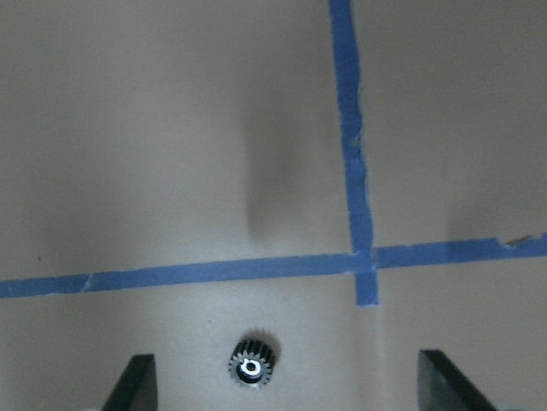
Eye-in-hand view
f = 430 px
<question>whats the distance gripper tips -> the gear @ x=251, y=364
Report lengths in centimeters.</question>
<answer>about 5.5 centimeters</answer>
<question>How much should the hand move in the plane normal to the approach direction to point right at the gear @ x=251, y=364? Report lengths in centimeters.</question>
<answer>left by 1.3 centimeters, down by 2.3 centimeters</answer>
